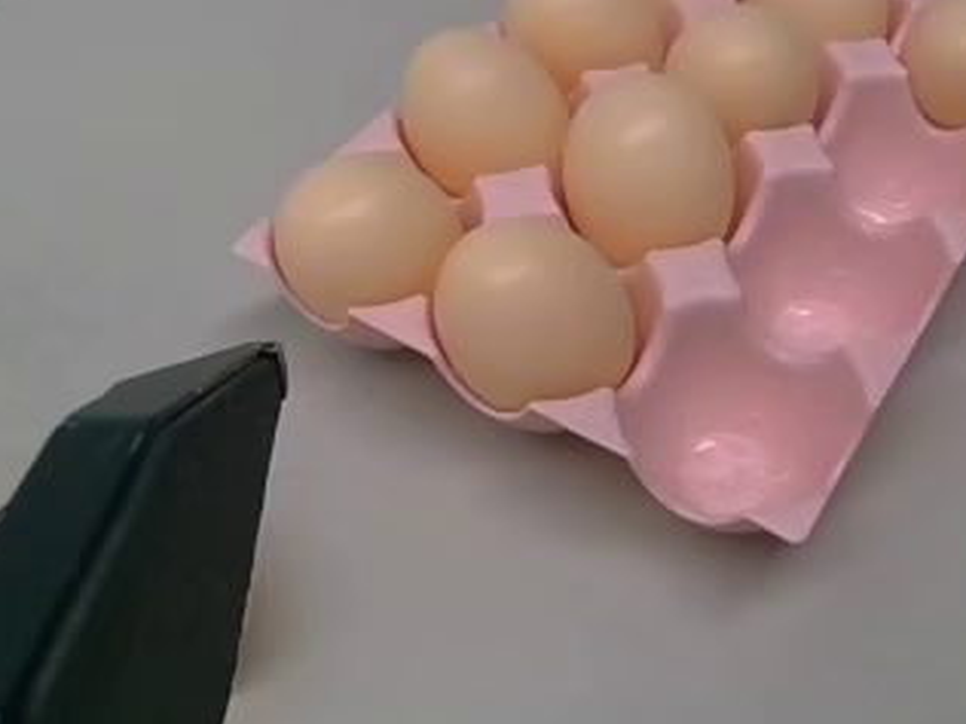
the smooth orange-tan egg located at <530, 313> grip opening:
3.7 cm
